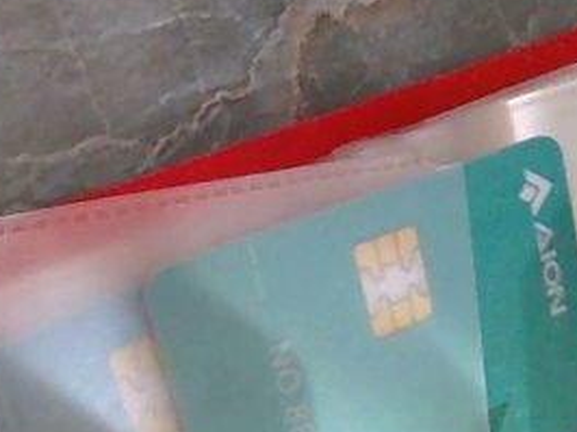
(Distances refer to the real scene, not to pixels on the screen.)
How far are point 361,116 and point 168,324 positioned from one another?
42 mm

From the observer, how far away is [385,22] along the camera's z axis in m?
0.120

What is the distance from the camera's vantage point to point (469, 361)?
3.93 inches

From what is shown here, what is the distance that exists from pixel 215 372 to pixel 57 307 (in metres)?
0.018

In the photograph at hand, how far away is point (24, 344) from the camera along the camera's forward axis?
0.250 ft

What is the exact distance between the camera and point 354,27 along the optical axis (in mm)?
116

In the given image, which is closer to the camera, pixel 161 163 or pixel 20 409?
pixel 20 409

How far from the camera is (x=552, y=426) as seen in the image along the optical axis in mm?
105

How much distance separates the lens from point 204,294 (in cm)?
8.5

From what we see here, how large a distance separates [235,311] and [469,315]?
0.030 m

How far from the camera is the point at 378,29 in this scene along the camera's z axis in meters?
0.119

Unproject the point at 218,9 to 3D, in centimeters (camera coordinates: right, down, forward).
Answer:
(-0.8, -2.4, 10.3)

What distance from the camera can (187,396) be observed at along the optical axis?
0.277 feet

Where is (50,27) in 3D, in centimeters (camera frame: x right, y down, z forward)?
(-2.4, -1.9, 8.9)

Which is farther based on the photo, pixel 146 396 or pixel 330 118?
pixel 330 118
